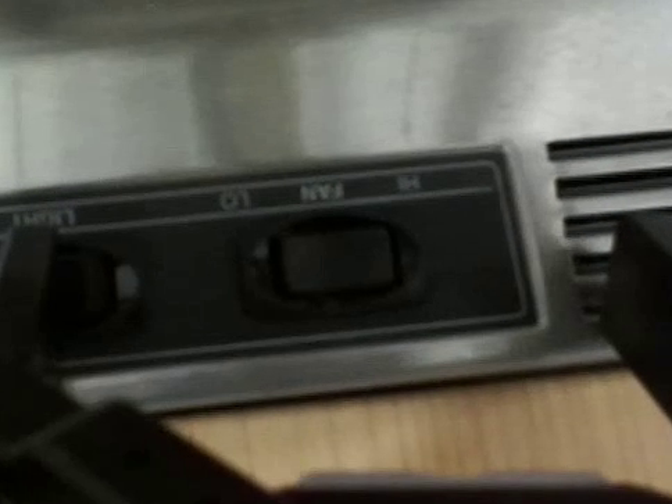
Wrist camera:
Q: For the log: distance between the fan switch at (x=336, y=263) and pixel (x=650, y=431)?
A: It comes to 58 mm.
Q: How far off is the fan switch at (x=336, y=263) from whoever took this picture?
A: 166 mm from the camera.
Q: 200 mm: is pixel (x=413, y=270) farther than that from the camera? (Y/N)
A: N
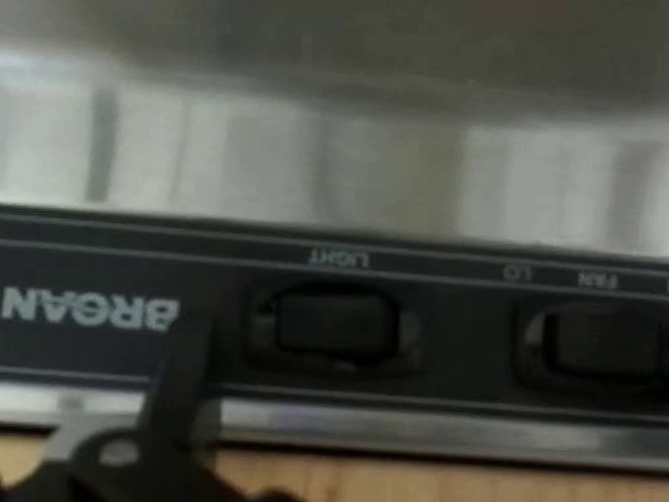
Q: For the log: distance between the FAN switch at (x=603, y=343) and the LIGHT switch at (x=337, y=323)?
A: It comes to 46 mm.
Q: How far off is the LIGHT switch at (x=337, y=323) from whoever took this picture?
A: 166 mm from the camera.
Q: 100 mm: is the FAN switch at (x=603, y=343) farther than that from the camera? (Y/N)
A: Y
